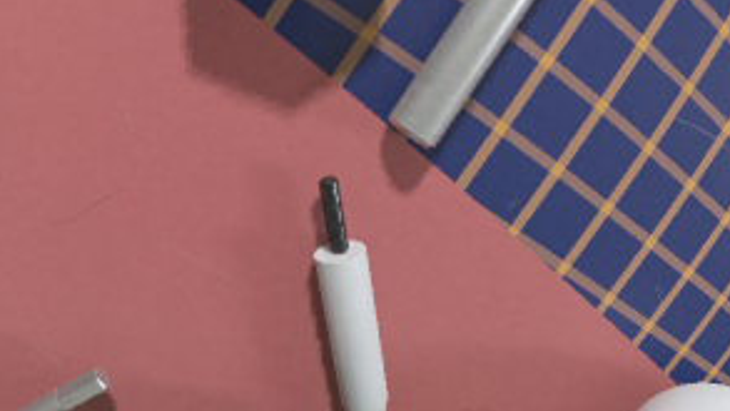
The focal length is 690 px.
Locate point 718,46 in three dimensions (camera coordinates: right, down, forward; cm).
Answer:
(7.5, -3.3, 13.0)

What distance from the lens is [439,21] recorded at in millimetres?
118

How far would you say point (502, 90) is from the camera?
0.409 feet

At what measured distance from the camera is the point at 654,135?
5.28 inches

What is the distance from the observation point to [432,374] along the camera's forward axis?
0.466ft

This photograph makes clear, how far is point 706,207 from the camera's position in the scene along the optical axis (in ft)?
0.469

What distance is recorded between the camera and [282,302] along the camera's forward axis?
0.426ft

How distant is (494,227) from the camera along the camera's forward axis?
0.436ft

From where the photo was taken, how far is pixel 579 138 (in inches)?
5.15

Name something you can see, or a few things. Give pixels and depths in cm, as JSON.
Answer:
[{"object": "plug", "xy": [350, 317], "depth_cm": 12.3}]
